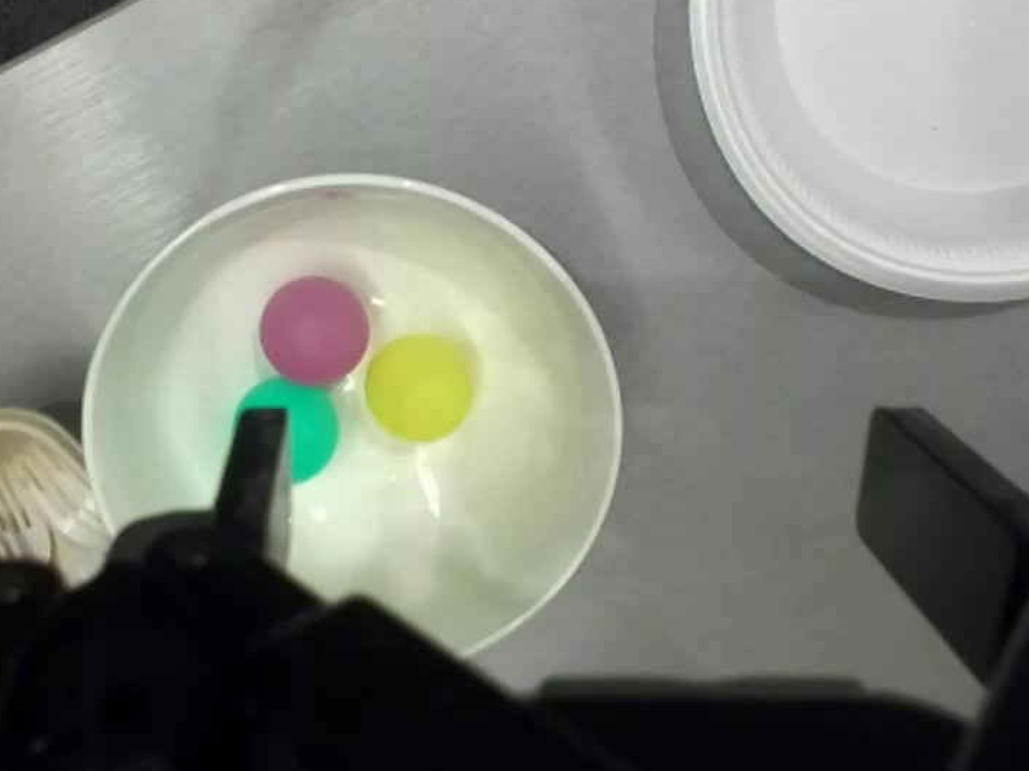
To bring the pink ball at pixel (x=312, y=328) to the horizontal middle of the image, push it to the right.
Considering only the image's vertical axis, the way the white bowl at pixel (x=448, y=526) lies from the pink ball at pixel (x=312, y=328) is down.
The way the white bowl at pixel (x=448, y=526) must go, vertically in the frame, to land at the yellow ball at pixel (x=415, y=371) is up.
